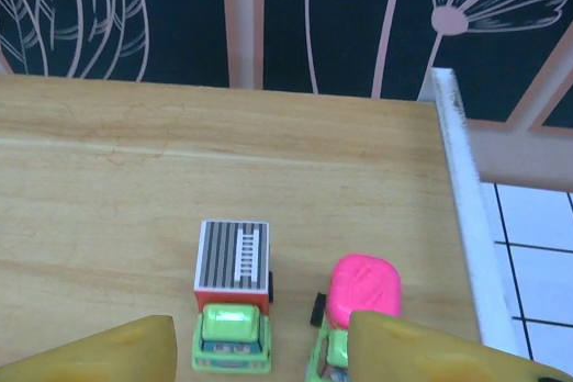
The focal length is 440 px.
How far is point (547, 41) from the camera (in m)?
0.45
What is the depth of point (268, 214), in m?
0.21
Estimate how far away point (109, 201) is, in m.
0.21
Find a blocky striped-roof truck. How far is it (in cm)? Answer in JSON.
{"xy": [233, 287], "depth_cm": 15.0}
